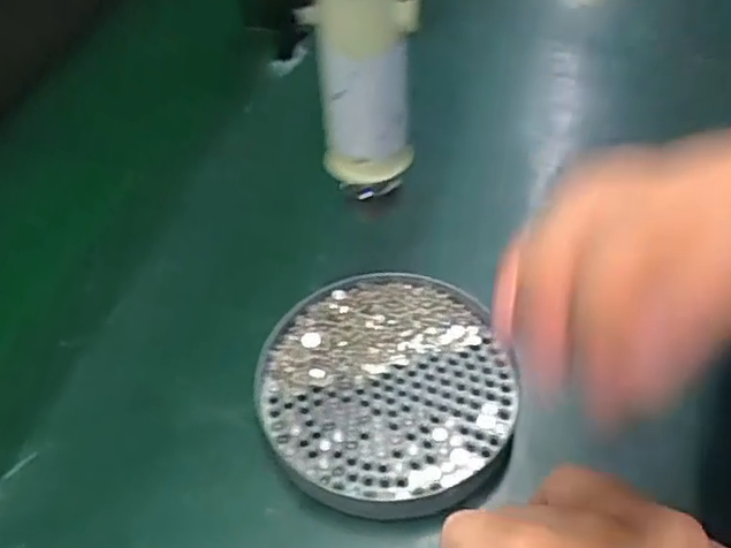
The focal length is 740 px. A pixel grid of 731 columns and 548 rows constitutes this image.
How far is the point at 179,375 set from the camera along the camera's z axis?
359mm

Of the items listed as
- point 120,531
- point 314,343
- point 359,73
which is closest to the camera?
point 359,73

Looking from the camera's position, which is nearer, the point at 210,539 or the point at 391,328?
the point at 210,539

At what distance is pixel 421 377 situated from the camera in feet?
1.098

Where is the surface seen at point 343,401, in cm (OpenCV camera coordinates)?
(-1.0, 5.7, 32.8)

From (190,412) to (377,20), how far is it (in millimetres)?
196

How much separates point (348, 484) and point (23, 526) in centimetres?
13.5

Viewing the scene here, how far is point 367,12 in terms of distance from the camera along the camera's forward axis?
0.259m

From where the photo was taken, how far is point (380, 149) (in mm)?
308

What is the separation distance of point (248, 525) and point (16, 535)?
0.309ft

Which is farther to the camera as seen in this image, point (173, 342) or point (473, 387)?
point (173, 342)

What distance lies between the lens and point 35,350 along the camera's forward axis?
360mm

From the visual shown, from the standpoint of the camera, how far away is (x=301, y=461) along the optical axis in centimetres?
31.1

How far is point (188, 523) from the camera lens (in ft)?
1.012

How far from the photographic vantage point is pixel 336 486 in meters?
0.300

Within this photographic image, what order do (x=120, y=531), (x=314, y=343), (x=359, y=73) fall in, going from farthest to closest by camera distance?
(x=314, y=343)
(x=120, y=531)
(x=359, y=73)

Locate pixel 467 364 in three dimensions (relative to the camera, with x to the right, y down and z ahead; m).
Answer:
(0.047, 0.041, 0.337)

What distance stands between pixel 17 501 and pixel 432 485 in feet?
0.572

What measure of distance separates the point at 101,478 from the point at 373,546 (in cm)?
12.2

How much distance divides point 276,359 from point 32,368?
0.391 ft

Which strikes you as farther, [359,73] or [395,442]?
[395,442]

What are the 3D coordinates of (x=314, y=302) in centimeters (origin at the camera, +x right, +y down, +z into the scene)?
(-2.4, 1.4, 35.6)

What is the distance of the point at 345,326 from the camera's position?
0.350 meters
